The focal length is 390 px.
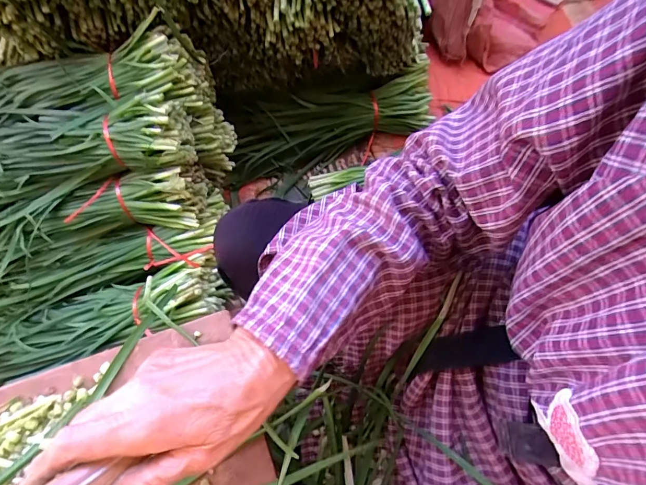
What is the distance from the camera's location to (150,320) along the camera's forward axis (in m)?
0.354

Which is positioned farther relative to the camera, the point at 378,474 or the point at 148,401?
the point at 378,474

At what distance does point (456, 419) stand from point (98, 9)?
71.9 centimetres

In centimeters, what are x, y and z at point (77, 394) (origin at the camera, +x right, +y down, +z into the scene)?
(-21.4, 13.2, 32.0)

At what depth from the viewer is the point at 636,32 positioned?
0.192 metres

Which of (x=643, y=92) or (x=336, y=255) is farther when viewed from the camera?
(x=336, y=255)

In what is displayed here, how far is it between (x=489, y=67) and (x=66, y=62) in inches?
33.48

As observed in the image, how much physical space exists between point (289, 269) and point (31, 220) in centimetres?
51.6

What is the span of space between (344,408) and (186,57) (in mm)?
533

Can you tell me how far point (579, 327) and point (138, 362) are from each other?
33.9 centimetres

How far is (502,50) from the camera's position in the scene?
916 millimetres

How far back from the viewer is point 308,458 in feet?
1.639

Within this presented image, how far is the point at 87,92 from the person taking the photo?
21.56 inches

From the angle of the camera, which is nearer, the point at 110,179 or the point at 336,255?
the point at 336,255

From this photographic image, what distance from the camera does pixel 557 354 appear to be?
0.261 metres

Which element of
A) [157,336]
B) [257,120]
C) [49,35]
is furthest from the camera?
[257,120]

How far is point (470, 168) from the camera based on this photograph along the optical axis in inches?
11.47

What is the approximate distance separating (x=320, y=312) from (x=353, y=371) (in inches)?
9.30

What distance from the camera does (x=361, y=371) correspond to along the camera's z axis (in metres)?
0.472

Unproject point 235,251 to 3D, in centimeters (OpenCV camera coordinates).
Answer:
(-8.5, 0.9, 36.5)

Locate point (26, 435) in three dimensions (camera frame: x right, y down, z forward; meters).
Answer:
(-0.247, 0.161, 0.303)

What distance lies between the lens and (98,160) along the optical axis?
538mm

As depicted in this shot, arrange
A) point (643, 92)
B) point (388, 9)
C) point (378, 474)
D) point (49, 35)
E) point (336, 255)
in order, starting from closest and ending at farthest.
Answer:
point (643, 92) < point (336, 255) < point (378, 474) < point (49, 35) < point (388, 9)
